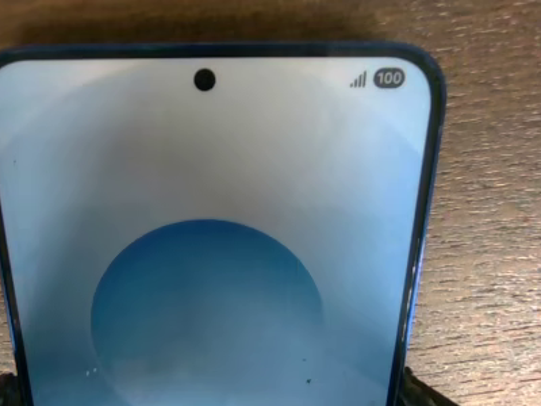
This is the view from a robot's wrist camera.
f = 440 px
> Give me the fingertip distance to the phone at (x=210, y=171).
The Euclidean distance from the gripper fingertips to the phone at (x=210, y=171) is 52 mm.
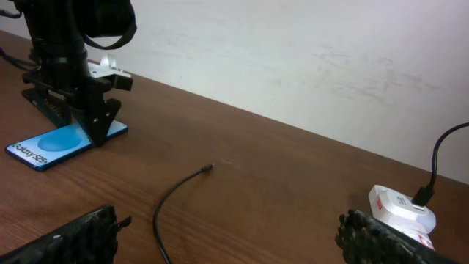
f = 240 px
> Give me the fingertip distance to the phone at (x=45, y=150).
The Euclidean distance from the gripper fingertips to the phone at (x=45, y=150) is 368 mm.
